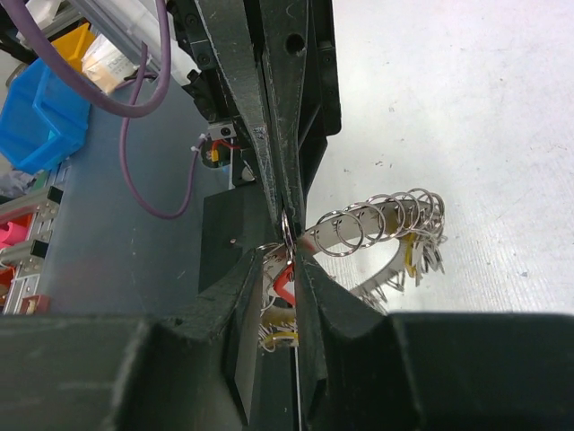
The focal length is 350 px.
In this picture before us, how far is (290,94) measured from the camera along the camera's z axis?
0.496 feet

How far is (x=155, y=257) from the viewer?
54.9cm

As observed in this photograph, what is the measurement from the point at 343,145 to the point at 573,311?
1.009 ft

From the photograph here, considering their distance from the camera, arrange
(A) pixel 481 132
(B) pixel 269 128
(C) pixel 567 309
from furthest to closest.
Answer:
(A) pixel 481 132
(C) pixel 567 309
(B) pixel 269 128

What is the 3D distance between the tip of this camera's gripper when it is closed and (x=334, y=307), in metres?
0.07

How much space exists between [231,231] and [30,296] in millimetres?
427

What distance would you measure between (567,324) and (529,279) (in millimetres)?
363

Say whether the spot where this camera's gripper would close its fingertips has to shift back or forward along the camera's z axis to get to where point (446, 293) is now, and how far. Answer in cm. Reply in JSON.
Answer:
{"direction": "forward", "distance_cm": 20.6}

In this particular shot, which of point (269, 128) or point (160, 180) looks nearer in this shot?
point (269, 128)

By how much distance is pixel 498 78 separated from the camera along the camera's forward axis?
1.404ft

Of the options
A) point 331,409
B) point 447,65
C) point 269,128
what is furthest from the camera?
point 447,65

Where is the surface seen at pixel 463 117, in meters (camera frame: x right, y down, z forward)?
(0.217, -0.118, 0.426)

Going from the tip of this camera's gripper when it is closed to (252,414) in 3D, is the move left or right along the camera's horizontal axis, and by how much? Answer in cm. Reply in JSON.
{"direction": "left", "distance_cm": 3.3}

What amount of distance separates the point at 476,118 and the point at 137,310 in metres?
0.53

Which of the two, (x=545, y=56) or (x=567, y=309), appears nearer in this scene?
(x=567, y=309)

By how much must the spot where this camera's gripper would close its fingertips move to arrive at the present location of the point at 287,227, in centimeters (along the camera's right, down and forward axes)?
(0.4, -1.3, 0.3)

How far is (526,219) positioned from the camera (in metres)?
0.35

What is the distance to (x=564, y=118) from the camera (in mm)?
376

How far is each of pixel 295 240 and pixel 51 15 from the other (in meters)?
1.35

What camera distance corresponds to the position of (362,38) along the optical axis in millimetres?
557

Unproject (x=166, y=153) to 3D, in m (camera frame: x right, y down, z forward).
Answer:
(-0.217, -0.110, 0.645)

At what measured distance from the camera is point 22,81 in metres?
0.84

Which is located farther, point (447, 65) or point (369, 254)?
point (447, 65)

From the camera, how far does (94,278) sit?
0.59 metres

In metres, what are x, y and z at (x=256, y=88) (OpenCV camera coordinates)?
(-0.013, -0.054, 0.152)

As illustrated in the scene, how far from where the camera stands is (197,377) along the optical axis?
0.166 ft

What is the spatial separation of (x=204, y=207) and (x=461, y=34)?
1.448ft
